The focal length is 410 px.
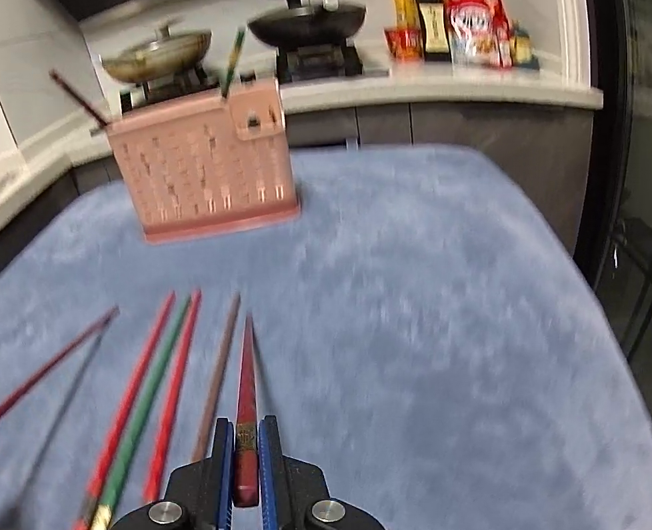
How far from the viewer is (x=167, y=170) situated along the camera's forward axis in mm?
406

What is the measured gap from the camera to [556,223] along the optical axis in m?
1.028

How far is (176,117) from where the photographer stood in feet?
1.227

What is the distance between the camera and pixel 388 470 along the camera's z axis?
8.14 inches

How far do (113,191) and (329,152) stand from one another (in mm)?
370

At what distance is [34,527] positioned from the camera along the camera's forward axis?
16.9 cm

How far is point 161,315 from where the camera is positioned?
33.2 cm

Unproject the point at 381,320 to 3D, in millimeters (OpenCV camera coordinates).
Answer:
(42, 40, 308)

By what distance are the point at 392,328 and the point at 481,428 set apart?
4.04 inches

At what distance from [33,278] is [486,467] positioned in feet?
1.712

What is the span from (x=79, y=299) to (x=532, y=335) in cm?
41.9

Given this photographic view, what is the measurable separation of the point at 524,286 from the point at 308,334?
19.0 centimetres

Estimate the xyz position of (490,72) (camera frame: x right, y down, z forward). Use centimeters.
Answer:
(44.0, -50.4, 92.9)

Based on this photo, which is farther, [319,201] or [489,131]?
[489,131]

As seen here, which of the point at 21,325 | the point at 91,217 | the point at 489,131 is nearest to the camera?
the point at 21,325

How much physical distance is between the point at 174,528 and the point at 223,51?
1.477 m

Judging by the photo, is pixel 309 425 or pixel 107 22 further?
pixel 107 22

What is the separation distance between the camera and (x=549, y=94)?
2.687ft

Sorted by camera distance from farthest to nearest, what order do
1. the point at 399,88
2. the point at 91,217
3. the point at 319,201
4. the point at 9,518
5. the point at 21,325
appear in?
the point at 399,88
the point at 91,217
the point at 319,201
the point at 21,325
the point at 9,518

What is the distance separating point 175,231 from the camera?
0.450 meters

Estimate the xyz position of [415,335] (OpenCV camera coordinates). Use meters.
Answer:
(0.065, 0.049, 0.293)

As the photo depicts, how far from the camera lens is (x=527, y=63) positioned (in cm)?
100.4

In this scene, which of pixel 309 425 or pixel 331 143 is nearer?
pixel 309 425
